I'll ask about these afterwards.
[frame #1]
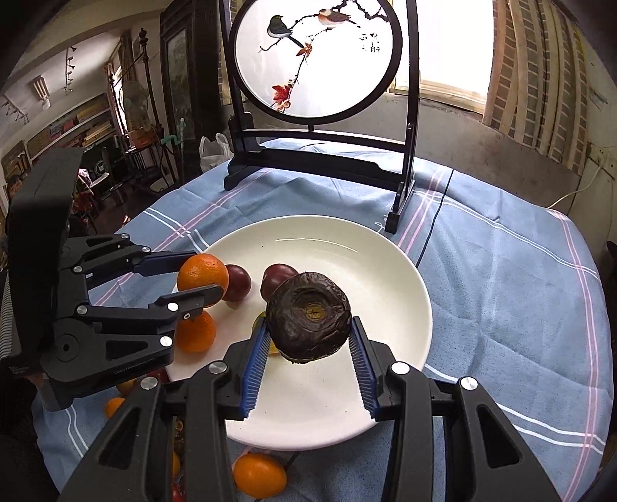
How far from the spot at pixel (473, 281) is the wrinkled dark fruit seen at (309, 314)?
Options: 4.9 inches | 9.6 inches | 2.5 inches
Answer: 9.6 inches
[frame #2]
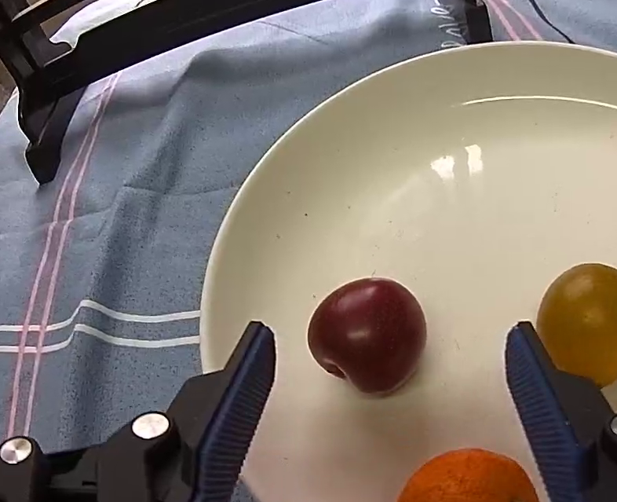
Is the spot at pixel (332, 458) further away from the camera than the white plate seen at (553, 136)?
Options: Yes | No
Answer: No
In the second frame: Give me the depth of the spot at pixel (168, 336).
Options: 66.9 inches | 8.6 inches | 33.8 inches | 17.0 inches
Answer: 8.6 inches
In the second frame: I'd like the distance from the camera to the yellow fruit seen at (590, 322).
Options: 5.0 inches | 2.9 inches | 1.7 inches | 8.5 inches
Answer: 5.0 inches
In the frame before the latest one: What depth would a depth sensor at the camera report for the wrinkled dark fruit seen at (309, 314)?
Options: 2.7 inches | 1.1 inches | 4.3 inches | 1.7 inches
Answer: 4.3 inches
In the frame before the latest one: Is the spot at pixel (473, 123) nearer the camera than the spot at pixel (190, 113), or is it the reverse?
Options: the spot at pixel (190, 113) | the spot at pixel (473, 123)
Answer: the spot at pixel (473, 123)
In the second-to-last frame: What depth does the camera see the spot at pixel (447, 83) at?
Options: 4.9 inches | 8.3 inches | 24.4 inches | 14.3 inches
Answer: 24.4 inches
